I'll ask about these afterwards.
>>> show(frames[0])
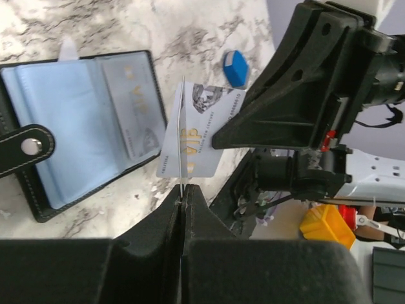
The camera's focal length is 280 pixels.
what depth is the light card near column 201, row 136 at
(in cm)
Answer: I'd say 22.4 cm.
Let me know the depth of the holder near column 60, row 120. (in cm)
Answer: I'd say 19.2 cm.
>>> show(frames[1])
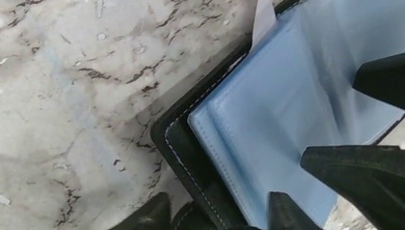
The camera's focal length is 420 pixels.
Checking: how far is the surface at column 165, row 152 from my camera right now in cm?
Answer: Depth: 16.1 cm.
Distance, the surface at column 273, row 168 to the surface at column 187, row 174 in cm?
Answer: roughly 3.8 cm
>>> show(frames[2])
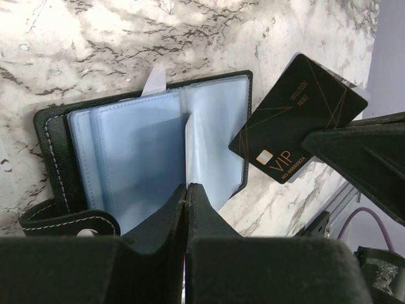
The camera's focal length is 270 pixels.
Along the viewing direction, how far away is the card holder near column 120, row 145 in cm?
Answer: Roughly 13.5 cm from the viewpoint.
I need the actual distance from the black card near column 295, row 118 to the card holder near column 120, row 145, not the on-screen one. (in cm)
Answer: approx 12.0 cm
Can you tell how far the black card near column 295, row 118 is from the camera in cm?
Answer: About 19.0 cm.
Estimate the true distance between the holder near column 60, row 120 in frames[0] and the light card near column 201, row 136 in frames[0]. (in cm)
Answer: Straight line: 10.3 cm.
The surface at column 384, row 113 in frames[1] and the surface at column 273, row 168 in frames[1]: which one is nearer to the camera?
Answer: The surface at column 273, row 168 in frames[1] is closer.
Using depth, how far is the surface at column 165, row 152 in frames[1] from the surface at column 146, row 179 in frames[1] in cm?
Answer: 1.7 cm or so.
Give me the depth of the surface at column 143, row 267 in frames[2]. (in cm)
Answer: 4.5 cm, roughly.
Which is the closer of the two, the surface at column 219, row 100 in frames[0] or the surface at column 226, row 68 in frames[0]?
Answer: The surface at column 219, row 100 in frames[0] is closest.
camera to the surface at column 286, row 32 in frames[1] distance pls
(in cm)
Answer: Around 16.9 cm.
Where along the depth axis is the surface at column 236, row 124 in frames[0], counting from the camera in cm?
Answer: The depth is 21.6 cm.
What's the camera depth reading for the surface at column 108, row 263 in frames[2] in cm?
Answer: Roughly 3.2 cm from the viewpoint.
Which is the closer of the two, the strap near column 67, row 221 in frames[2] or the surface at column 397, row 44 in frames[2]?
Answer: The strap near column 67, row 221 in frames[2].
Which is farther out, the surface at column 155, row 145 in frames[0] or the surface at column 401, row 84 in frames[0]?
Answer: The surface at column 155, row 145 in frames[0], by depth.
